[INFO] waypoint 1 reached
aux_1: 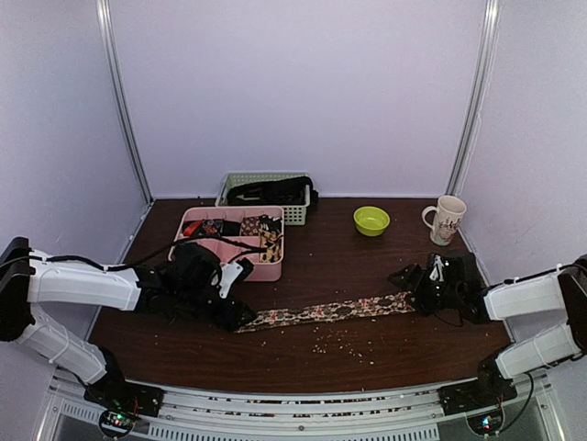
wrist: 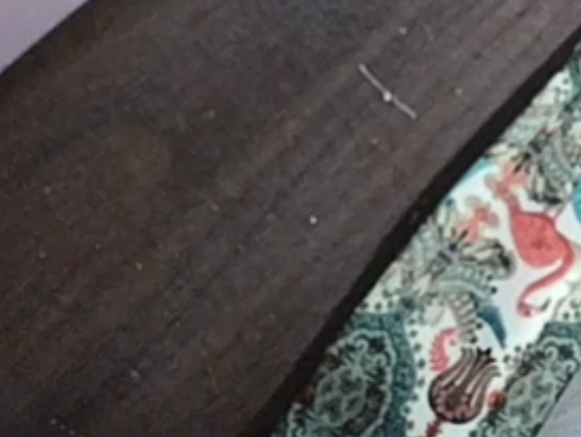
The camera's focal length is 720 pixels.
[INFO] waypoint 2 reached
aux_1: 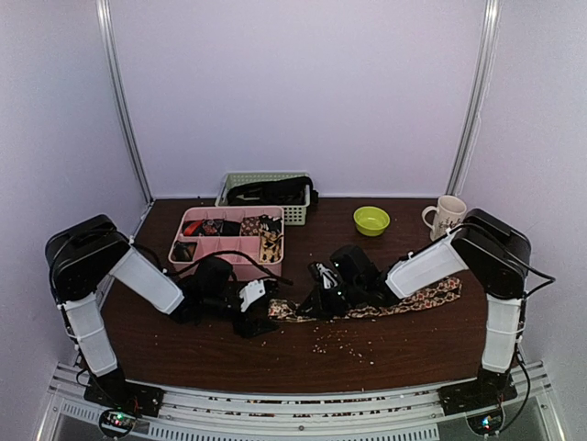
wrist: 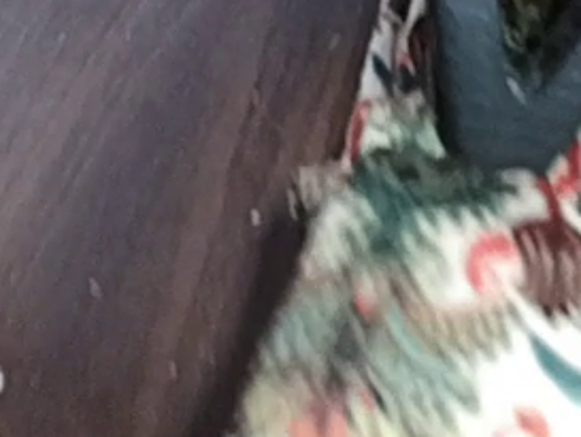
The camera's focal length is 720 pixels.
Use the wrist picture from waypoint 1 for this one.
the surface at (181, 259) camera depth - 6.4 inches
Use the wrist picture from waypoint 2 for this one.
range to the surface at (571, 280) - 3.0 inches
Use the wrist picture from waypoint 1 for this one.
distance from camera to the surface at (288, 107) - 6.7 inches
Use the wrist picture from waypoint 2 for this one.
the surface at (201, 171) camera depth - 5.5 inches
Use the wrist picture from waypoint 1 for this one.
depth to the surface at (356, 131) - 6.6 inches
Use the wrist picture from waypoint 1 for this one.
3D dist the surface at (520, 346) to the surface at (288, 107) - 3.1 inches
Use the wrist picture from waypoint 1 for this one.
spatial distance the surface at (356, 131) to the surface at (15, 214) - 3.3 inches
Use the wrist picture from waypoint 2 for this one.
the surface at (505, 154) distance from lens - 4.1 inches
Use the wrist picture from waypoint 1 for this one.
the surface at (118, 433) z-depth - 6.2 inches
